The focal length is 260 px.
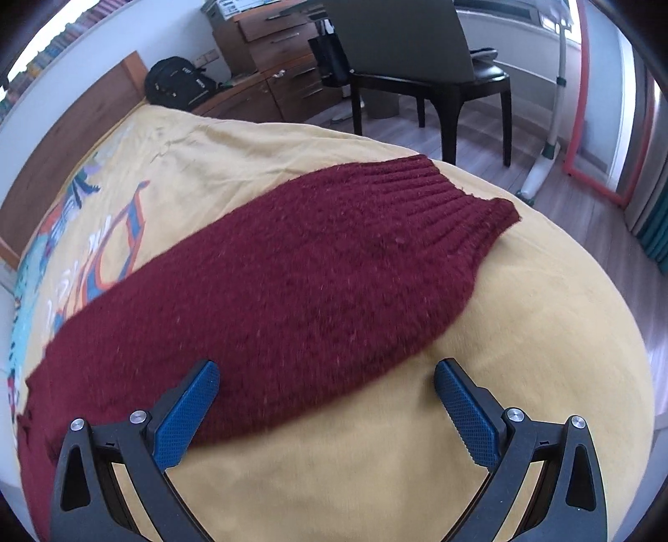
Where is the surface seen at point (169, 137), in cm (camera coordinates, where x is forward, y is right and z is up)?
(47.5, -39.9, 36.9)

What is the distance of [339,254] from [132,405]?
16.1 cm

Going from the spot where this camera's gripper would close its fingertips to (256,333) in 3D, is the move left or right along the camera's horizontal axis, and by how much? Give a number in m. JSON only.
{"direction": "left", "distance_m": 0.037}

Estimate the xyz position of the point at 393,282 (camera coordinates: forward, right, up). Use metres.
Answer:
(0.121, 0.031, 0.001)

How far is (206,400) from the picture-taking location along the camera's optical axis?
91mm

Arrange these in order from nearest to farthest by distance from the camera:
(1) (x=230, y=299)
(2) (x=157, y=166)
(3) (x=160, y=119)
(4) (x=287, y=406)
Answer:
(4) (x=287, y=406) → (1) (x=230, y=299) → (2) (x=157, y=166) → (3) (x=160, y=119)

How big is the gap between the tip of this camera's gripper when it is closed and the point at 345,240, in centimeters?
6.2

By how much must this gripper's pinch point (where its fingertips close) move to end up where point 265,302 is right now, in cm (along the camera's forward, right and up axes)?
(0.1, -3.4, 2.7)

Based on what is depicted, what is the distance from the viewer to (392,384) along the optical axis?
9.8cm

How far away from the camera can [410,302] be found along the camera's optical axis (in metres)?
0.113

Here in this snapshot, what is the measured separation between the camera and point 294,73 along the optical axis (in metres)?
1.077

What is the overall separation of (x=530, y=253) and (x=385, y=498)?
150 millimetres

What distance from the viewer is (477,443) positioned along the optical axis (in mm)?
61

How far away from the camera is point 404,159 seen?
0.177 meters

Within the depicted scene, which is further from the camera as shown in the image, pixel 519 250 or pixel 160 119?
pixel 160 119

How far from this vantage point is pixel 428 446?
0.264 feet

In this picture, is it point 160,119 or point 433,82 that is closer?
point 433,82

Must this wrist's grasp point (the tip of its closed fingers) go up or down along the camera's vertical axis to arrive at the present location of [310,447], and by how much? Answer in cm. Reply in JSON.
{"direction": "down", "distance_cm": 3.0}

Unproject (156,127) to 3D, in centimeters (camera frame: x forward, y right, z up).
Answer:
(69.2, -66.9, 61.2)

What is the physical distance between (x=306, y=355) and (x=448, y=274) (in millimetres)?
78

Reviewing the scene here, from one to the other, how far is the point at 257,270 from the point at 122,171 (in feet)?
2.305

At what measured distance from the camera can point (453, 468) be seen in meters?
0.072

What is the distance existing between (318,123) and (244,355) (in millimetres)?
1543

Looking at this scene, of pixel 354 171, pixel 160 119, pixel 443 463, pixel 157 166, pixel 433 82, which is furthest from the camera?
pixel 160 119

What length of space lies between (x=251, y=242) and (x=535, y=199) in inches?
40.57

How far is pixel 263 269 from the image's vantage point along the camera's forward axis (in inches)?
5.56

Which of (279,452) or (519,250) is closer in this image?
(279,452)
